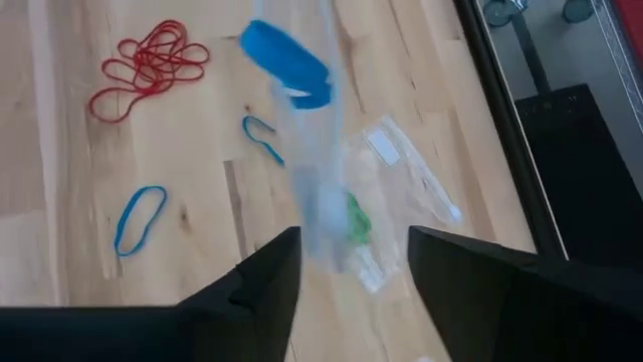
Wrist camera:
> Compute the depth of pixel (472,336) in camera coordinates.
7.0 centimeters
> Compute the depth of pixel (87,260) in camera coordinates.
32.1 centimeters
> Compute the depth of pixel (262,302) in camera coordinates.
6.1 centimeters
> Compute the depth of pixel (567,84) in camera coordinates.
140.6 centimeters
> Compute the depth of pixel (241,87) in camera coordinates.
38.7 centimeters
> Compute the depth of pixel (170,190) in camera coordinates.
34.9 centimeters
